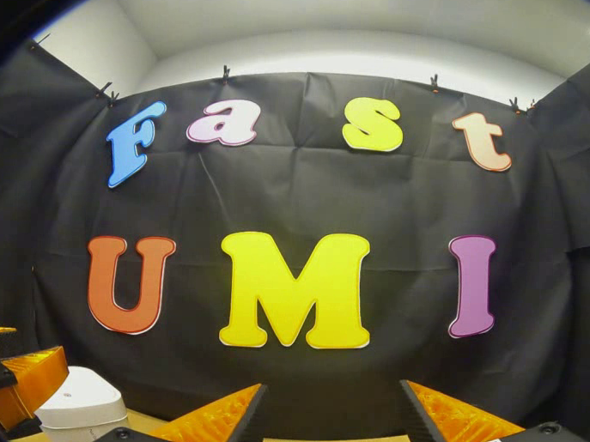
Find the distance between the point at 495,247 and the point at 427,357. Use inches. 15.9 in.
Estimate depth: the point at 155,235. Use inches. 27.0 in.
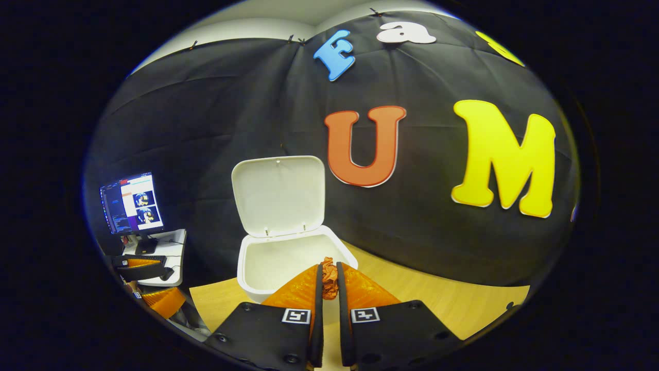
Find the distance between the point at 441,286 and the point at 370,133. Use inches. 26.1 in.
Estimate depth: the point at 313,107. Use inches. 23.6 in.
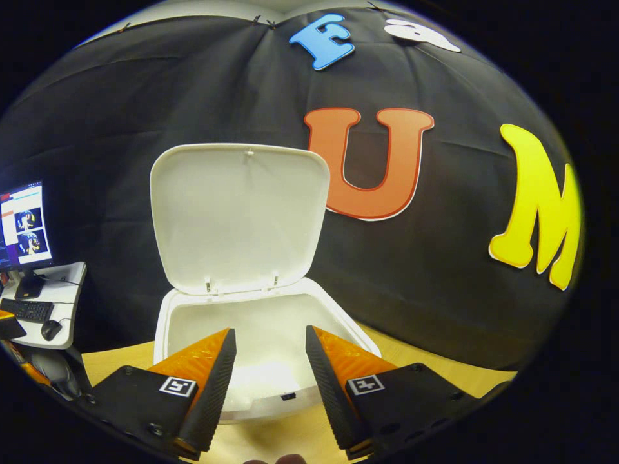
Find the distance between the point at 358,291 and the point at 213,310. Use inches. 14.1 in.
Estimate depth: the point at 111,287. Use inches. 22.4 in.
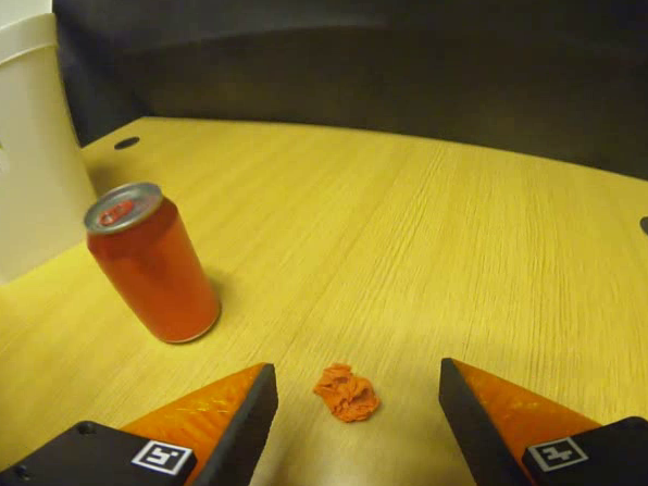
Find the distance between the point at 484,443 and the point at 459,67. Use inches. 17.2 in.
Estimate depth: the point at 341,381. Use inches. 7.6 in.
